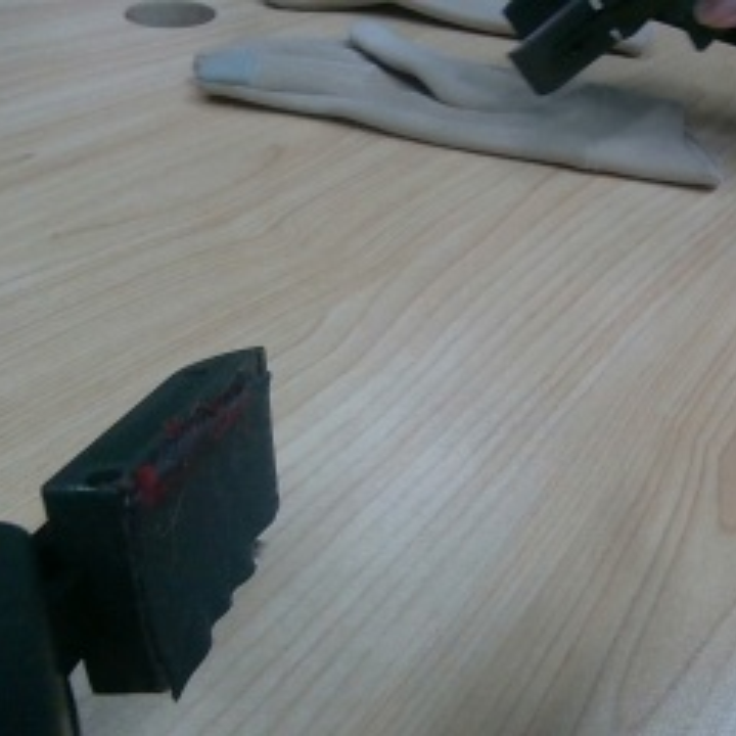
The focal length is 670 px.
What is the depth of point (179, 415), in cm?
7.8
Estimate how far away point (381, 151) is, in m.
0.289
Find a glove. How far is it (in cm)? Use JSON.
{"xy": [369, 81], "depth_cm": 30.7}
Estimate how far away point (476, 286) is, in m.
0.227
